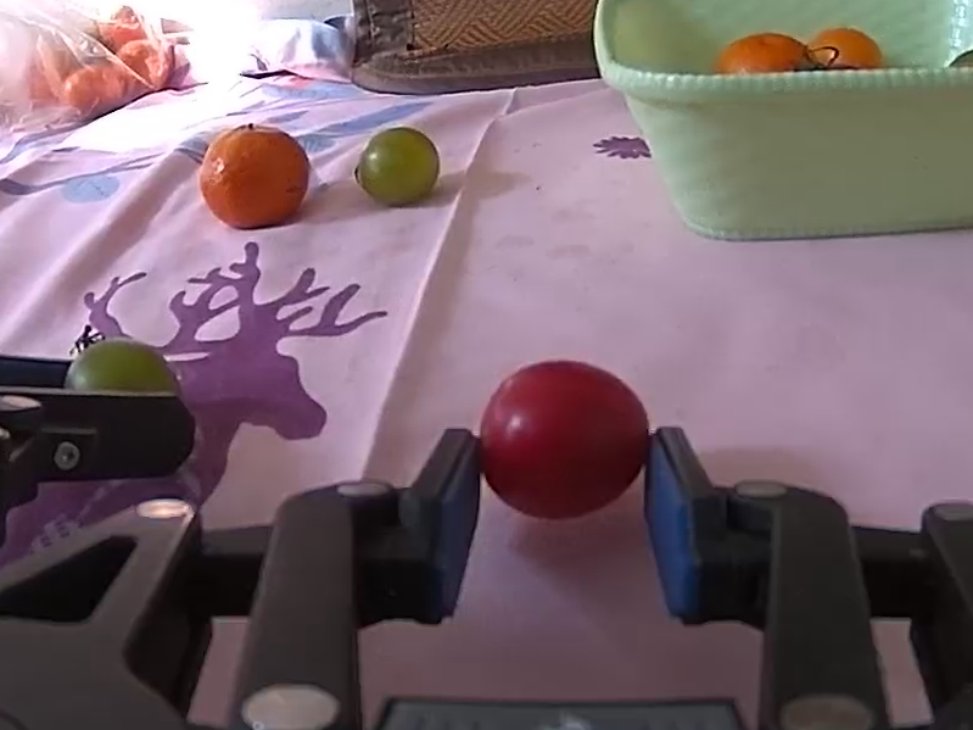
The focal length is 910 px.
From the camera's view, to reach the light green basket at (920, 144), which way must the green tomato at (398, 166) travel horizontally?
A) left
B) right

B

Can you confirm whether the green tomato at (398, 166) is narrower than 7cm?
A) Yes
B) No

A

